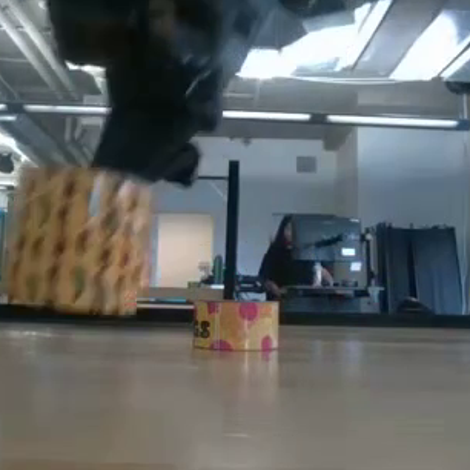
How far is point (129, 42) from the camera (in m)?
0.296
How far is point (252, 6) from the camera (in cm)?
29.1
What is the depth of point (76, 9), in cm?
27.8
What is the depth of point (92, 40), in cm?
30.0
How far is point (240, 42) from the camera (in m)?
0.296
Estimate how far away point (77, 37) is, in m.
0.299
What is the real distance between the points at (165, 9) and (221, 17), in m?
0.035
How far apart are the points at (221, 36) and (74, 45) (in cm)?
12.8
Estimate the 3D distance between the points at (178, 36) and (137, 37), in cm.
4.1
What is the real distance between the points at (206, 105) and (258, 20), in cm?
6.2
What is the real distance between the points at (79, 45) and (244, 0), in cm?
10.3
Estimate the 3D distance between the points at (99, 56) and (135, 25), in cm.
5.0
